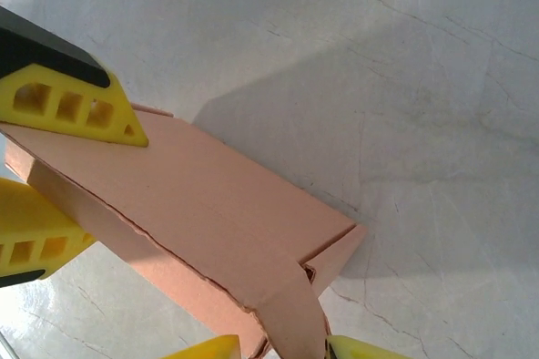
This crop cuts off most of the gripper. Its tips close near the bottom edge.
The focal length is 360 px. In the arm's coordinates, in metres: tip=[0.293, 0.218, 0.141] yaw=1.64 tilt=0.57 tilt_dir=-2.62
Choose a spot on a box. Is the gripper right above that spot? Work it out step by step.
Box: pixel (190, 210)
Going straight down, the gripper lands at: (281, 354)
Offset right in the picture ≈ -0.033 m
Offset up in the picture ≈ 0.039 m
Picture right, in the arm's axes = (cos(yaw), sin(yaw)) = (cos(1.64), sin(1.64)) = (-0.069, 0.998)
Picture up, in the arm's axes = (-sin(yaw), cos(yaw)) = (-0.998, -0.069)
Move = offset right × picture right + offset up × picture up = -0.033 × (-0.069, 0.998) + 0.039 × (-0.998, -0.069) = (-0.037, -0.036) m
Goal = tip + move = (0.293, 0.218) + (-0.037, -0.036) = (0.256, 0.182) m
Distance to move = √((-0.037)² + (-0.036)²) = 0.052 m
Lined up (within 0.02 m)? 0.052 ≥ 0.02, so no
